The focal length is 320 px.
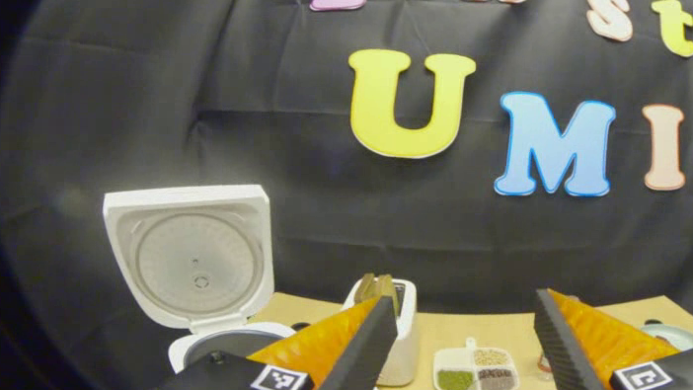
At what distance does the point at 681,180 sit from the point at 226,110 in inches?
56.40

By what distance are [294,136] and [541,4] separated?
0.854 m

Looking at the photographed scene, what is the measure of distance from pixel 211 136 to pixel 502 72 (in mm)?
914

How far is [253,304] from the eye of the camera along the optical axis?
507 millimetres

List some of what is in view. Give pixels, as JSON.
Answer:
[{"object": "white rice cooker", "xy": [217, 344]}]

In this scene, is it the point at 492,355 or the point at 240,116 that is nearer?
the point at 492,355

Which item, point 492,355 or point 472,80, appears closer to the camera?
point 492,355

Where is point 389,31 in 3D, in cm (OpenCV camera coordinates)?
(9.0, -52.6, 78.6)

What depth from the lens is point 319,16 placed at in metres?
0.837

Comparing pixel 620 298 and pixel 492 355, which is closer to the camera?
pixel 492 355

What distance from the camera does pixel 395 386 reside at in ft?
1.724

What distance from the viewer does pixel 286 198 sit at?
0.930m

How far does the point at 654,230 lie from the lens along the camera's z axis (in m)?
0.574

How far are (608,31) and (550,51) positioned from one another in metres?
0.223

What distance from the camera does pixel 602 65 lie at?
1.910ft

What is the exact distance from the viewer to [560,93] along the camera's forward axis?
2.145 feet

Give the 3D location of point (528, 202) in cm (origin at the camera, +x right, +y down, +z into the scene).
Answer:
(48.3, 3.4, 74.3)

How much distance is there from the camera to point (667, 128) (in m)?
0.512
